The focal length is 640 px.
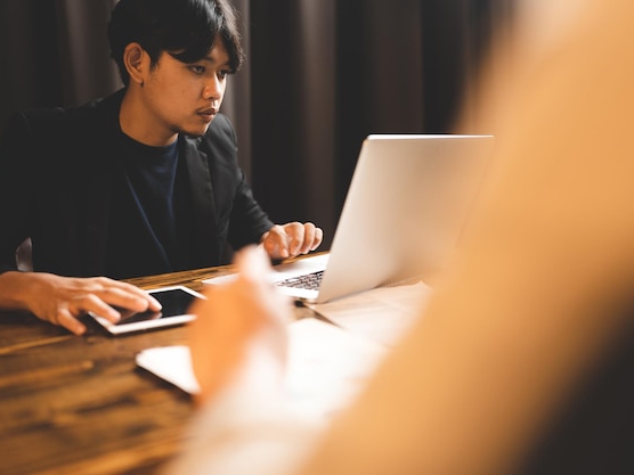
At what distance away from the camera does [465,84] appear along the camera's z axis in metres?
2.89

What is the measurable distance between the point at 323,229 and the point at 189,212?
0.82m

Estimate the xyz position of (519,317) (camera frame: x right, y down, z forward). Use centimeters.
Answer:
(9, 4, 29)

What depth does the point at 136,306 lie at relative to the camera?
0.98 m

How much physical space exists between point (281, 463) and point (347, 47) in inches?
96.0

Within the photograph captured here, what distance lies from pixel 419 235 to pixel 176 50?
0.92 m

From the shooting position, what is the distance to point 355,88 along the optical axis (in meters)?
2.65

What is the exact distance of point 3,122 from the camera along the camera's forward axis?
196 cm

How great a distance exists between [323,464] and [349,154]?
2.39m

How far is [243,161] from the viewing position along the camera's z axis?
7.77 ft

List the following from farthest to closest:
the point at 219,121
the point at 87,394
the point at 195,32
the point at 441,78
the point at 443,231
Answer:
the point at 441,78, the point at 219,121, the point at 195,32, the point at 443,231, the point at 87,394

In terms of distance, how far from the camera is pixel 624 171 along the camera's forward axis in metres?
0.27

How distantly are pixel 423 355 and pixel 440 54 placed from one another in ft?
9.02

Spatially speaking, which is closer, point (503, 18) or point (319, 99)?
point (319, 99)

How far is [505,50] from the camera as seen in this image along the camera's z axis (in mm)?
2953

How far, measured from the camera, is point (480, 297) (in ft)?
0.96

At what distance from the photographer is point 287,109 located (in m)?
2.45

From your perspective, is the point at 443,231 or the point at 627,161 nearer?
the point at 627,161

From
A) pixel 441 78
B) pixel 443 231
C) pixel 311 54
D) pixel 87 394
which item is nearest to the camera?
pixel 87 394

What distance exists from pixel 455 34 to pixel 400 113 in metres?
0.48

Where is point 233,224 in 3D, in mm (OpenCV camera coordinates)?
(-265, -40, 2039)

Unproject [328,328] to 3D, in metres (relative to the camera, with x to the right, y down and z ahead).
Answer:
(0.02, 0.13, 0.92)

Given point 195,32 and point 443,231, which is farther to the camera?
point 195,32
